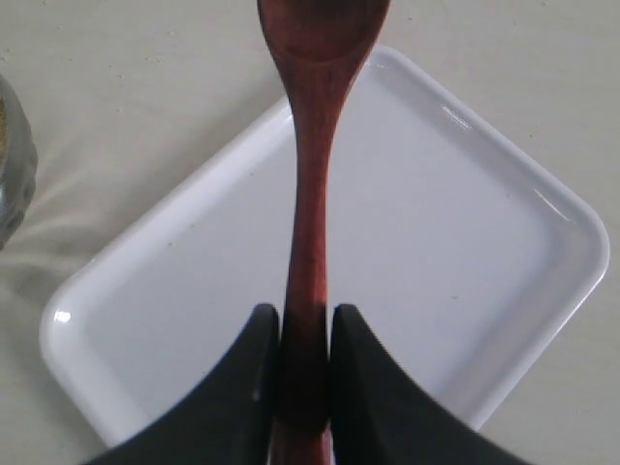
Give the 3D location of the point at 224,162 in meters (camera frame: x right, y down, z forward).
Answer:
(-0.048, -0.029, 0.275)

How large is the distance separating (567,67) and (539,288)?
146 millimetres

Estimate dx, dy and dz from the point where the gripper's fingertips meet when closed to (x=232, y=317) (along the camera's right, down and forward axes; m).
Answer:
(-0.040, 0.023, 0.133)

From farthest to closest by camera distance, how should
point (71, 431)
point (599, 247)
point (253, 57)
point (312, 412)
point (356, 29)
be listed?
1. point (253, 57)
2. point (599, 247)
3. point (71, 431)
4. point (356, 29)
5. point (312, 412)

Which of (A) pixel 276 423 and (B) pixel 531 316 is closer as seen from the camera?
(A) pixel 276 423

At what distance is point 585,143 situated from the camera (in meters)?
0.29

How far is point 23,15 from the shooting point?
31.4cm

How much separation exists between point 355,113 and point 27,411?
23.7cm

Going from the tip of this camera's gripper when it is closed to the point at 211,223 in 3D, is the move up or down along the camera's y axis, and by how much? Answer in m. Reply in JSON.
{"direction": "up", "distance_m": 0.026}

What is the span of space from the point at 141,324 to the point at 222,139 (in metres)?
0.11

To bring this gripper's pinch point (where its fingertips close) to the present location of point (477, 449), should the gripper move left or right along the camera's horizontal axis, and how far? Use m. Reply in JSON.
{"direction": "right", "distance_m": 0.023}

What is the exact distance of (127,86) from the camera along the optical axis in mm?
298

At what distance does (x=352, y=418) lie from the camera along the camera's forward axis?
0.264 ft

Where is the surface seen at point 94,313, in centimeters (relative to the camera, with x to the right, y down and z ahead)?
(-11.2, 5.3, 25.2)

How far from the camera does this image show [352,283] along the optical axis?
259mm

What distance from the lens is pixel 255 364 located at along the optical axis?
87 millimetres

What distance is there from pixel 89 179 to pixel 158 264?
6.7 centimetres

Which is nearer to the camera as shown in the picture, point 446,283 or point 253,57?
point 446,283

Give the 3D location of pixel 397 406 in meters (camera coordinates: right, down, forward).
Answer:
(0.014, 0.030, 0.075)

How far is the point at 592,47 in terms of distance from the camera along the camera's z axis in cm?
31.0

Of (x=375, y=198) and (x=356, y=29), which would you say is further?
(x=375, y=198)

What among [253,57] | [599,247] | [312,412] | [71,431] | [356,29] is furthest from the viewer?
[253,57]

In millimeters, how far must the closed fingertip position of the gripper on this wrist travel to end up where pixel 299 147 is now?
50

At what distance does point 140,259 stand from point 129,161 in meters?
0.06

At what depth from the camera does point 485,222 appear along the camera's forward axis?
271 millimetres

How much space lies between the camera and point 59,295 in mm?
246

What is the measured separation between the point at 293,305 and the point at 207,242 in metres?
0.17
